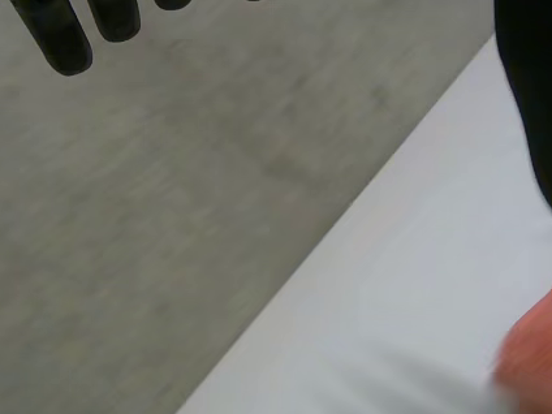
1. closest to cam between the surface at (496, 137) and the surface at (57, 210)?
The surface at (496, 137).
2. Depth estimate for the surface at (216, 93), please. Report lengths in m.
0.659 m.
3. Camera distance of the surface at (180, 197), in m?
0.644 m.
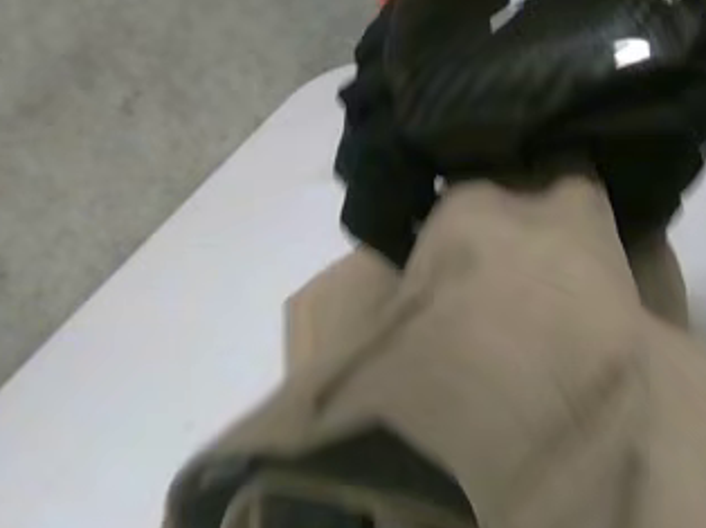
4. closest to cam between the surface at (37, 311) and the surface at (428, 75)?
The surface at (428, 75).
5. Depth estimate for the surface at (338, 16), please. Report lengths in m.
1.056 m.
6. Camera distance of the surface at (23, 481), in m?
0.550 m.
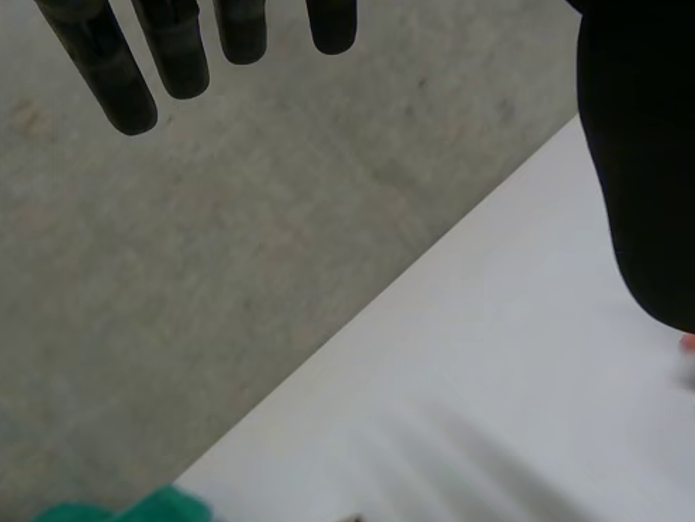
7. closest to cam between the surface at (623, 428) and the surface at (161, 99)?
The surface at (623, 428).
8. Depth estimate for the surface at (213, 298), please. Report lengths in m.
0.645 m.
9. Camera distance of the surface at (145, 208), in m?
0.617 m.
